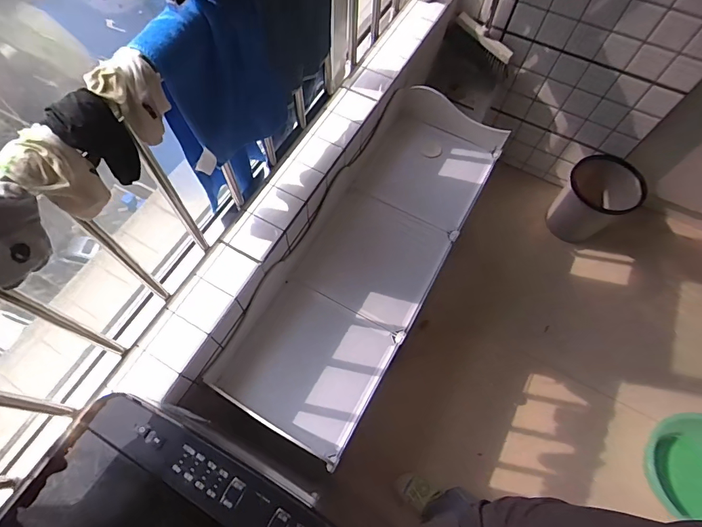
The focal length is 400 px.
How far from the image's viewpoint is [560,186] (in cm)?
156.1

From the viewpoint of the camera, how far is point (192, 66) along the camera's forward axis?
1.809 ft

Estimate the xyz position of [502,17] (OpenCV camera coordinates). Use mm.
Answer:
(465, -758, 1297)

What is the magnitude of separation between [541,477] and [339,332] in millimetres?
828

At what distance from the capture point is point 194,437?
1.694ft

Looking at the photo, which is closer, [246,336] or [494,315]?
[246,336]

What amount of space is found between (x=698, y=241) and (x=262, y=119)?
6.849ft

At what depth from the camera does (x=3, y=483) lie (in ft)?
1.951

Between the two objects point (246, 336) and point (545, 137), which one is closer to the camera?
point (246, 336)

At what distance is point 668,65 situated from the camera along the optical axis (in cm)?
118.8

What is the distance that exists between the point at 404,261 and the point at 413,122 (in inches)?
16.90

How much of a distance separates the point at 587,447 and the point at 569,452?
56mm

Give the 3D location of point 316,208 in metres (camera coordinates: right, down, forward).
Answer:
(-0.097, -0.147, 1.074)

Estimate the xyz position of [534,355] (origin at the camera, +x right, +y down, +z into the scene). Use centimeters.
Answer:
(72.7, 36.9, 162.9)

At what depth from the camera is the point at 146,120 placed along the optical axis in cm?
49.2

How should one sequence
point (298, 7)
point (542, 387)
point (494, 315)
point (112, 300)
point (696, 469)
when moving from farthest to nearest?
point (494, 315)
point (542, 387)
point (696, 469)
point (112, 300)
point (298, 7)

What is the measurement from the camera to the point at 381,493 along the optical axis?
1152mm

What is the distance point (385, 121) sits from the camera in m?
1.212

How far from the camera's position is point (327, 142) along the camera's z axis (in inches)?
42.74

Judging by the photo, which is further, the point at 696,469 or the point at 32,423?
the point at 696,469

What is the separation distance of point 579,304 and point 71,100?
164.6 cm

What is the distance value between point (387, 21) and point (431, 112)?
27.9 cm

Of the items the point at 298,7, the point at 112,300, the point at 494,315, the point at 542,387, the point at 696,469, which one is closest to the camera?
the point at 298,7
